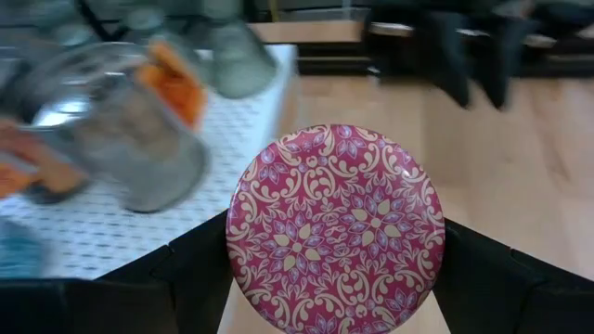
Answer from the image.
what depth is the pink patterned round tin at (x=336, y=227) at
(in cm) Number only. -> 8.4
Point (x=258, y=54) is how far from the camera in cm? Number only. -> 27.3
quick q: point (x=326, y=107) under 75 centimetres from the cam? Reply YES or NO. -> YES.
